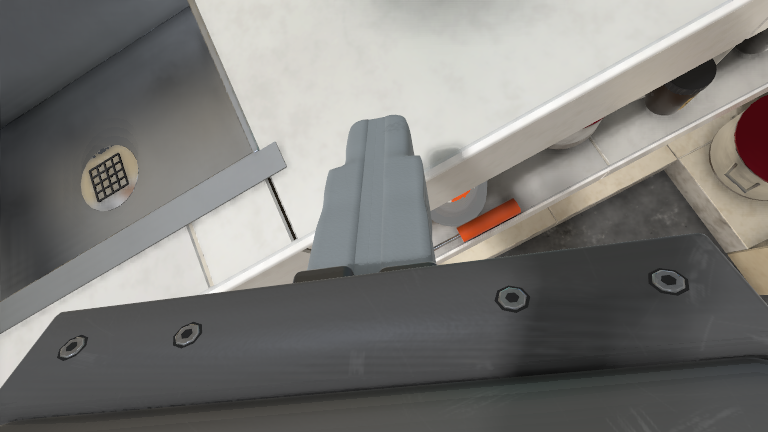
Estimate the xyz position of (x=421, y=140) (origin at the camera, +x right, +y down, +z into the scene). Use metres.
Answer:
(0.023, -0.046, 0.253)

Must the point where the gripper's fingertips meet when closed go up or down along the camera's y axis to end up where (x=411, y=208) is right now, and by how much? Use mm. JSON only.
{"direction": "down", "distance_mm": 25}

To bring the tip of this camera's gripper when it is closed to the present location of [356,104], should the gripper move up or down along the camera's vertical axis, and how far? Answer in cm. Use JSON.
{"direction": "up", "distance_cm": 4.5}

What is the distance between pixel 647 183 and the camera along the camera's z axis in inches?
41.32

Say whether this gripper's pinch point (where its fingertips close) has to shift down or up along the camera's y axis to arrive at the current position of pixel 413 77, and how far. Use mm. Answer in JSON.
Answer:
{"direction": "up", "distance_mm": 60}

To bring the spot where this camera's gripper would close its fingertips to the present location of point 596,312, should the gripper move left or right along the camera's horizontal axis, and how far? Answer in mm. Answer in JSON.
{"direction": "right", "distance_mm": 29}

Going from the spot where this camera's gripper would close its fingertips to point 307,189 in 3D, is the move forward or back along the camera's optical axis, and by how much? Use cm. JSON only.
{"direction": "forward", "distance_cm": 11.4}

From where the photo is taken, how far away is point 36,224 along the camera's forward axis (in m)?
0.47

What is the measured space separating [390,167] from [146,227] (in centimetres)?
23.6

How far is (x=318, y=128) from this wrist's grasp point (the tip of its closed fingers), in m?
0.13

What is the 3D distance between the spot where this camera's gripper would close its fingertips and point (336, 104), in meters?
0.13

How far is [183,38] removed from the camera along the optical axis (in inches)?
18.62

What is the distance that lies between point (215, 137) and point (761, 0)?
44.2 cm

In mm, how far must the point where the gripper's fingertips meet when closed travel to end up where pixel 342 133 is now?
121

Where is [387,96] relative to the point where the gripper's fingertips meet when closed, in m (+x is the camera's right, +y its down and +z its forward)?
(0.003, -0.049, 0.113)

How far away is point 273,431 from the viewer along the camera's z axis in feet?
0.17

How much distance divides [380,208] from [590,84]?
19.2 cm

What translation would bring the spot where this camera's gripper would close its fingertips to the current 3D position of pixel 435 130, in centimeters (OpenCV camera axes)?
(3.2, -2.5, 10.2)

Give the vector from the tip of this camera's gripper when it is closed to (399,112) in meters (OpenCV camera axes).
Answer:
(0.010, -0.038, 0.109)

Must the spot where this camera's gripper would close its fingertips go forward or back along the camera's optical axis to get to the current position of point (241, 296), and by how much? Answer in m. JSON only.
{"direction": "back", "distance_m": 0.080}
